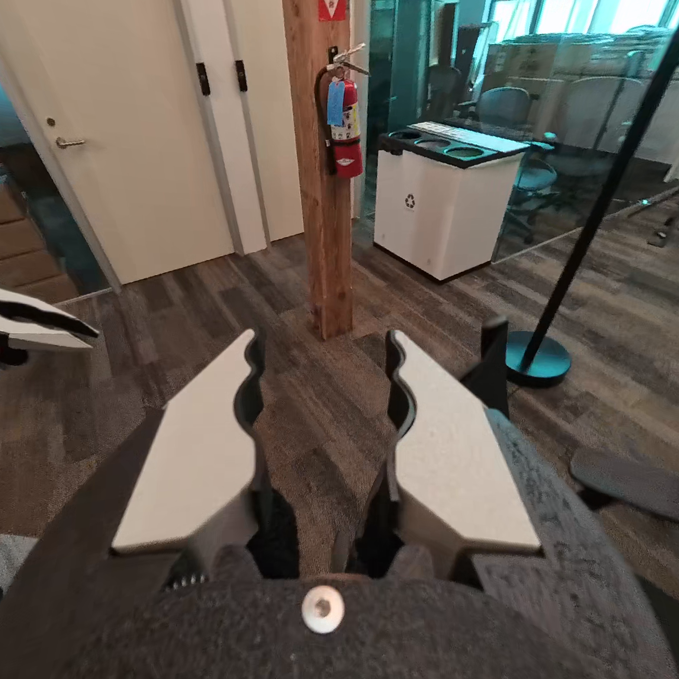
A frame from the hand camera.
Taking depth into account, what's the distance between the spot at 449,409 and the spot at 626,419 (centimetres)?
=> I'd say 200.6 centimetres.
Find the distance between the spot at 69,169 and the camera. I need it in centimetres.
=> Its depth is about 213.2 centimetres.
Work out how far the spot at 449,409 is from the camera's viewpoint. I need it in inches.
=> About 3.6 inches from the camera.
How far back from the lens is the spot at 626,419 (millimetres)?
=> Somewhere near 1601 millimetres.
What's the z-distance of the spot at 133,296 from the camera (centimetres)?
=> It's 249.6 centimetres away.
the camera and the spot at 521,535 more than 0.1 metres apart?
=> no
